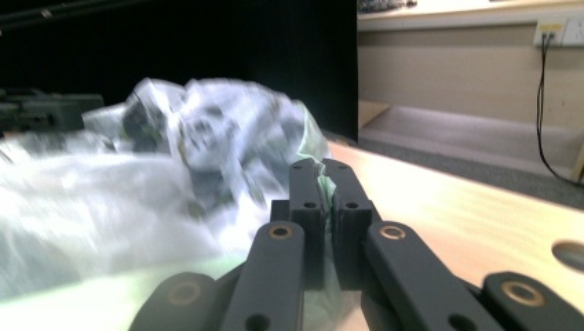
- Depth check: which is nearer the camera, the surface at 238,37 or the surface at 389,199?
= surface at 389,199
- The surface at 569,42 or the surface at 513,215, which one's closer?
= surface at 513,215
- If I'm looking through this camera, how far away is the surface at 211,55, in inches? Roughly is fine.
= 56
- What is the distance between the camera and the surface at 464,66, in inches? Roughly is fine.
= 54
